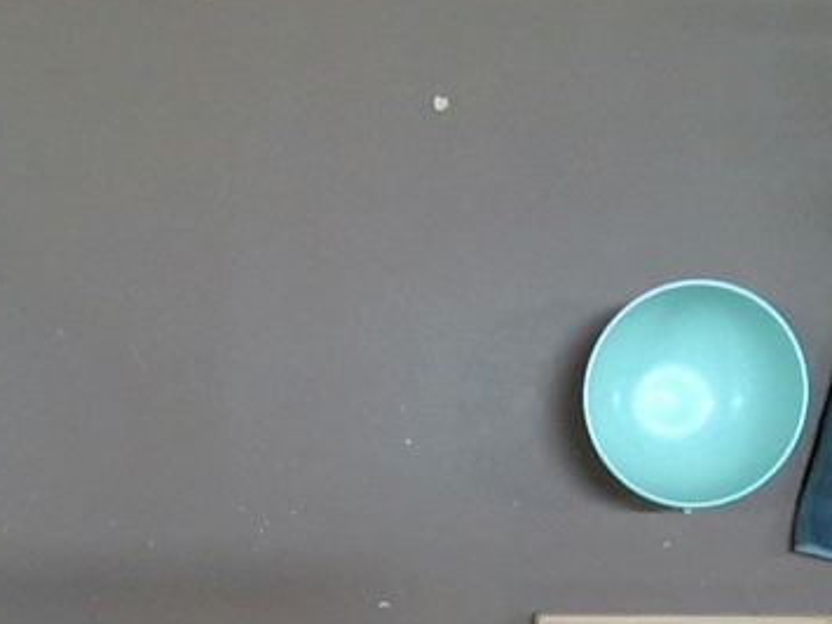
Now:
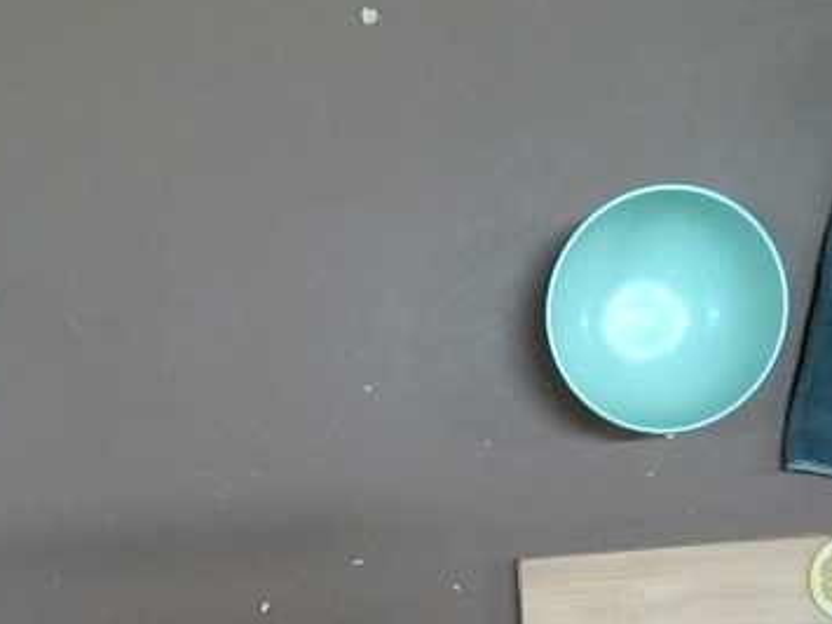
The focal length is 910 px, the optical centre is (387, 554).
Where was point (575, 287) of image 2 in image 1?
[611, 365]
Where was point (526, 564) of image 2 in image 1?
[543, 620]
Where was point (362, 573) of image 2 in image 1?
[387, 615]
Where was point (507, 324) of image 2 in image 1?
[544, 394]
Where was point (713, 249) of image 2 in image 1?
[741, 342]
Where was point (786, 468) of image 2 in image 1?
[794, 549]
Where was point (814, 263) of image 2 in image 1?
out of view
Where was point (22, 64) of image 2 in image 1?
[117, 117]
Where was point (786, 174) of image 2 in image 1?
[811, 280]
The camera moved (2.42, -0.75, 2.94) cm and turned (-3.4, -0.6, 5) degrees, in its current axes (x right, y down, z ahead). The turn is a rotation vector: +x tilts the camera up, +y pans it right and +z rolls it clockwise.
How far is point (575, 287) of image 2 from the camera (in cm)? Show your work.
Same point in image 1: (611, 365)
Lens distortion: small
Corrected for the turn = (611, 365) rotated by (3.4, 0.6, -5) degrees = (605, 288)
Disparity in x = 605 - 575 = 30 px
Pixels from centre = 605 - 387 = 218 px
Depth = (focal length * move right - pixels from centre * move ahead) / disparity = (910 * 2.42 - 218 * 2.94) / 30 = (2202.2 - 640.92) / 30 = 1561.28 / 30 = 52.0 cm
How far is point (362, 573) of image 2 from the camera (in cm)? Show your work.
Same point in image 1: (387, 615)
Lens distortion: small
Corrected for the turn = (387, 615) rotated by (3.4, 0.6, -5) degrees = (399, 560)
Disparity in x = 399 - 362 = 37 px
Pixels from centre = 399 - 387 = 12 px
Depth = (focal length * move right - pixels from centre * move ahead) / disparity = (910 * 2.42 - 12 * 2.94) / 37 = (2202.2 - 35.28) / 37 = 2166.92 / 37 = 58.6 cm
